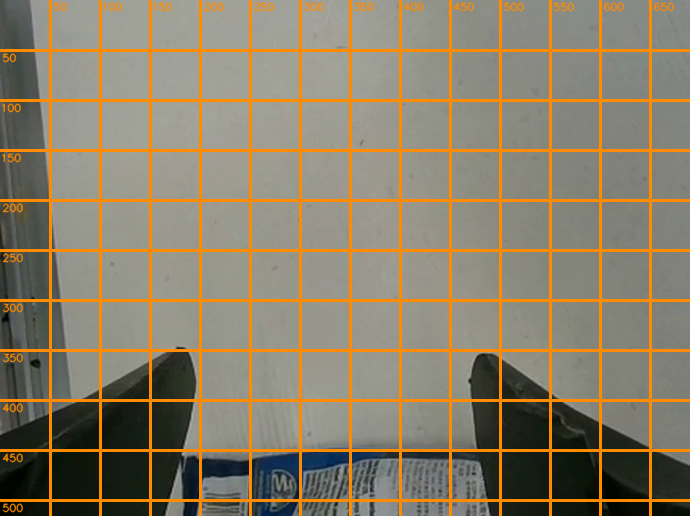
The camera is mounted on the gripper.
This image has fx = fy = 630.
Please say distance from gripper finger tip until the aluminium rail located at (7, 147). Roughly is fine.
About 38 cm.
